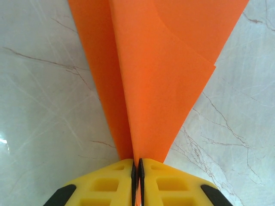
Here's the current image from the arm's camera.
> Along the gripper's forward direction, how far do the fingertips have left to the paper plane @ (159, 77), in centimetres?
1.8
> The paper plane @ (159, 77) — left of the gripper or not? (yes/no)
no
